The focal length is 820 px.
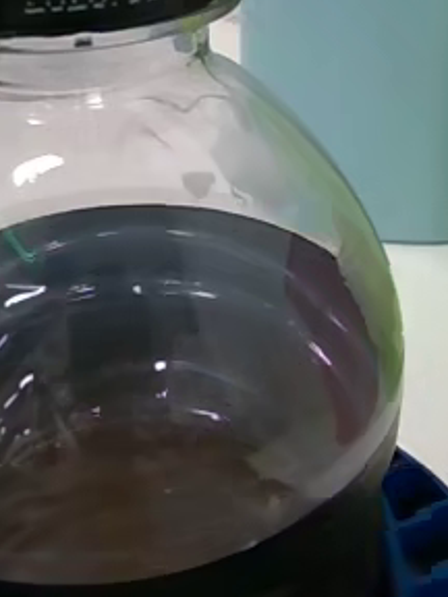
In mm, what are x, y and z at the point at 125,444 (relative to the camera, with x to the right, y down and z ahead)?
(-10, 15, 85)

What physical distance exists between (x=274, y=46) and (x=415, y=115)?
2.59 inches

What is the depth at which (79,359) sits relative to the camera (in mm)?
84

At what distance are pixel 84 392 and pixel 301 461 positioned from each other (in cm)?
2.5

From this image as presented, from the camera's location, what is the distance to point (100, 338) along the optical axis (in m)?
0.08

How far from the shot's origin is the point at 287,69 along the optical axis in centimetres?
34.1

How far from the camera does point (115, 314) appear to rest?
0.275 ft

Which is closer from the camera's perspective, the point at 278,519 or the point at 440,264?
the point at 278,519

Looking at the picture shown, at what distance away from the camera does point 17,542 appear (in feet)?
0.28

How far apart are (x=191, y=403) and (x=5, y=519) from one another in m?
0.02

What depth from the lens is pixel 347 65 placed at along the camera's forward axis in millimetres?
322

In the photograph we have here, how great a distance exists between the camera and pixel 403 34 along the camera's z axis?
12.10 inches

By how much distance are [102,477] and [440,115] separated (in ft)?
0.90

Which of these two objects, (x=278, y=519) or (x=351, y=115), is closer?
(x=278, y=519)

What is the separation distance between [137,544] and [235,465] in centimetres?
1.3

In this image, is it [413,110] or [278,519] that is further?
[413,110]

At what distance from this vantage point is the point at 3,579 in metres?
0.09

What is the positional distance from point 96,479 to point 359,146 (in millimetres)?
275

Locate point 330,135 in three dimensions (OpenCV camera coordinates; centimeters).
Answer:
(4.4, -6.8, 34.2)

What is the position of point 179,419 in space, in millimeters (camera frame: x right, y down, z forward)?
(-5, 12, 86)

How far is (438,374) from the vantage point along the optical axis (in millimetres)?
289
